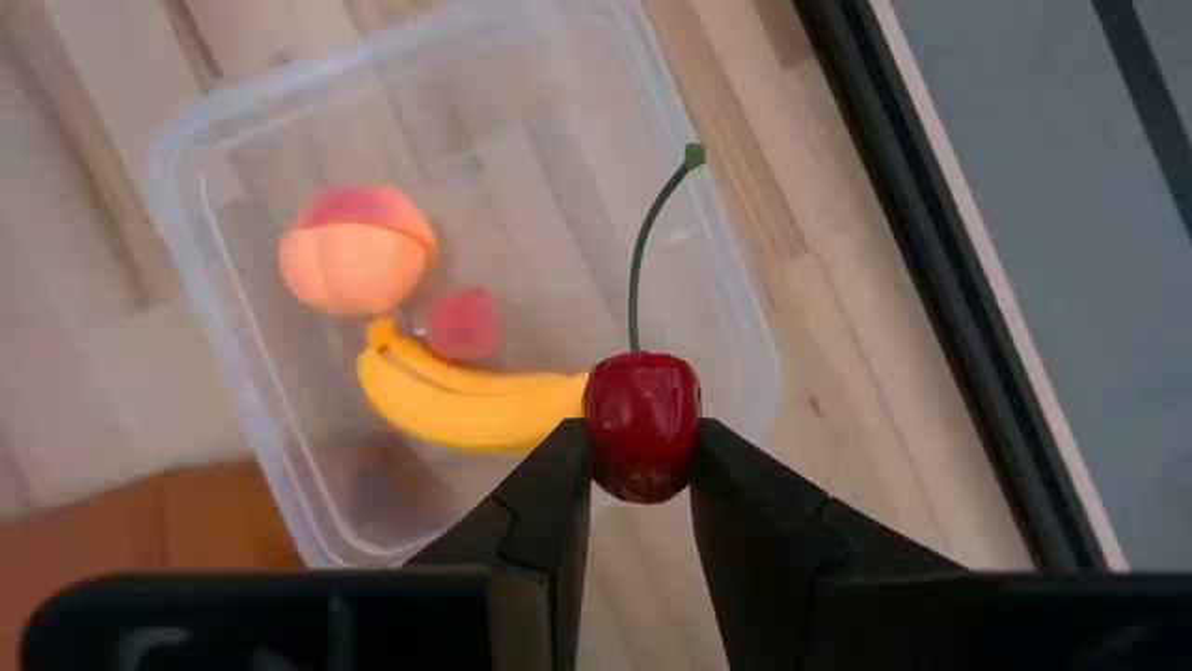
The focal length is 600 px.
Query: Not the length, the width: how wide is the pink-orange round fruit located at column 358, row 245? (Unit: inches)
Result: 2.1 inches
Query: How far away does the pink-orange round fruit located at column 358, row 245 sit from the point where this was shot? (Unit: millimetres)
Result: 216 millimetres
